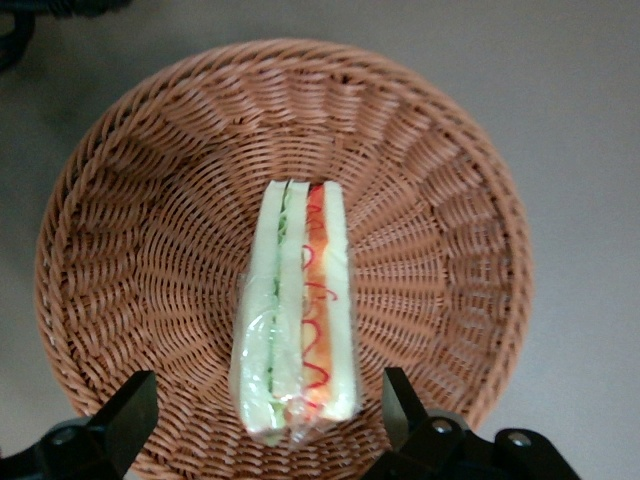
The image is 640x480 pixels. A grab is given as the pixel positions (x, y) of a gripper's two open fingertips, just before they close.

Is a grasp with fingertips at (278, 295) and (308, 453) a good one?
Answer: No

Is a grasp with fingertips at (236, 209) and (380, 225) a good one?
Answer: No

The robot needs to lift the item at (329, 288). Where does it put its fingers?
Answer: [[206, 363], [375, 321]]

